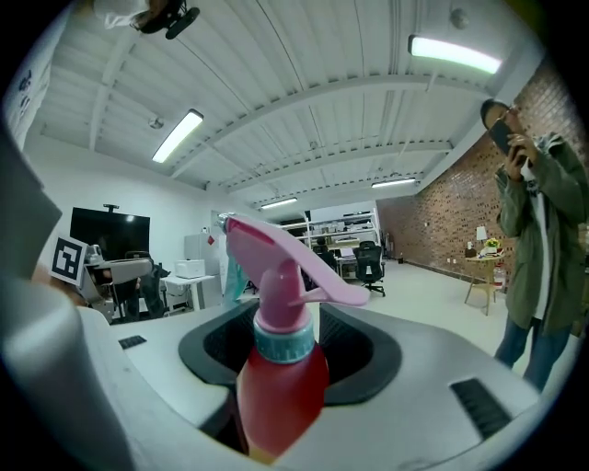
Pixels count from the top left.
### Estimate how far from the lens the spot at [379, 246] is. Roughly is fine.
The camera is 2.38 m from the spot at [379, 246].

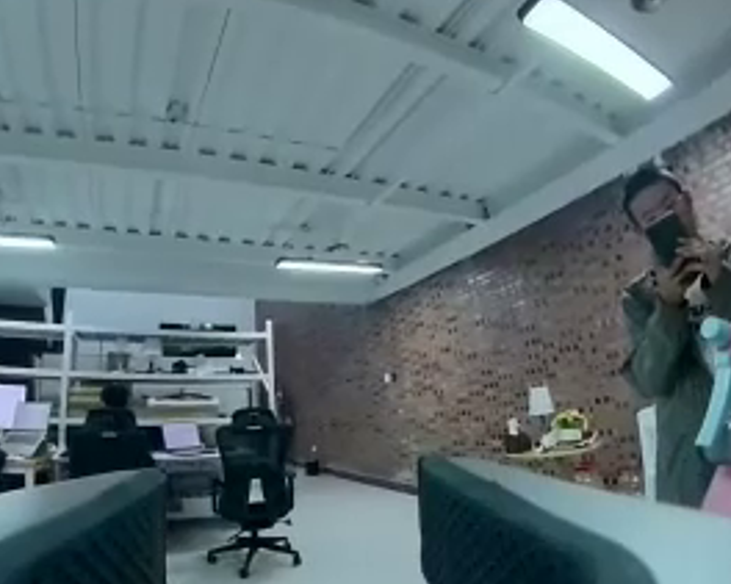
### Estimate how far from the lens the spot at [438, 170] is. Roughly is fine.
The camera is 3.43 m from the spot at [438, 170].

